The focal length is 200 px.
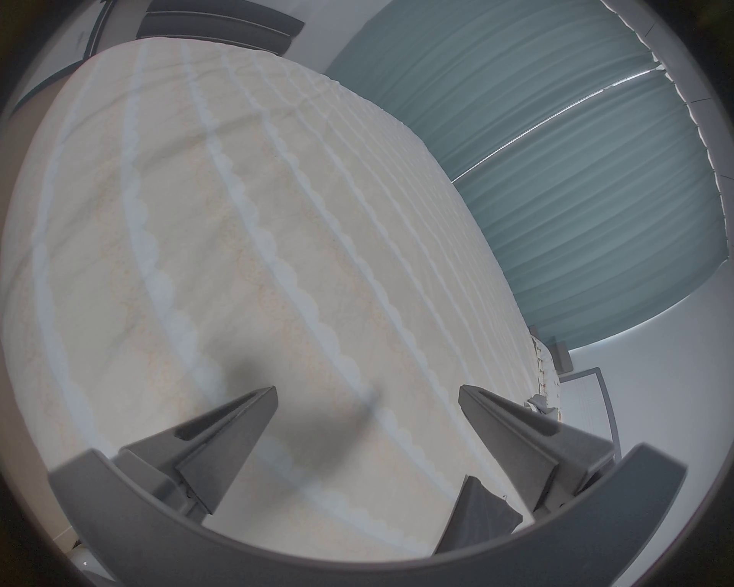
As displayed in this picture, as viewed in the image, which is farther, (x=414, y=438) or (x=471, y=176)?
(x=471, y=176)

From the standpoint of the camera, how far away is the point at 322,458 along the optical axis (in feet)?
0.339

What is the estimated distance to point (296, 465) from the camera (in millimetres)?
92

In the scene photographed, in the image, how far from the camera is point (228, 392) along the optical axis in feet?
0.284

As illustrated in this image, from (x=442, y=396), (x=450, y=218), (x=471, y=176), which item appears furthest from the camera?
(x=471, y=176)

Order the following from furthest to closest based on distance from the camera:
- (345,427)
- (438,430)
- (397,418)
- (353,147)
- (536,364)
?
(536,364), (353,147), (438,430), (397,418), (345,427)

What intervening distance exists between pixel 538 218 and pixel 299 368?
1.619 metres

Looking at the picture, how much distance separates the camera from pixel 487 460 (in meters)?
0.232

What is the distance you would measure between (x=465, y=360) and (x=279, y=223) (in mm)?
299

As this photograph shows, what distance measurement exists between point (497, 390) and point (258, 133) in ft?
1.869

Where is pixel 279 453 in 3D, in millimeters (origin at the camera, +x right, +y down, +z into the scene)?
(-50, 92, 89)

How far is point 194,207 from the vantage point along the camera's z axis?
0.102 m

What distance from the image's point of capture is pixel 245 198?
0.436 ft

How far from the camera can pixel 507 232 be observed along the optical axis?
119.9 cm

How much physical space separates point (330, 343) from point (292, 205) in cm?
12.5

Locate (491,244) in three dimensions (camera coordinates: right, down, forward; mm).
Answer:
(924, -363, 1299)

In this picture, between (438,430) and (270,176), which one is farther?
(438,430)

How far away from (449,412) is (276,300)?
0.226 meters

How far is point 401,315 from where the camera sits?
0.207 metres

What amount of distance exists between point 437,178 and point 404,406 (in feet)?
2.740

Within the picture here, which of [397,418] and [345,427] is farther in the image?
[397,418]

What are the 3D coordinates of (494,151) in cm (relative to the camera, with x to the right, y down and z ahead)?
(86.0, -95.1, 100.5)

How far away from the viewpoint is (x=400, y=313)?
207 mm
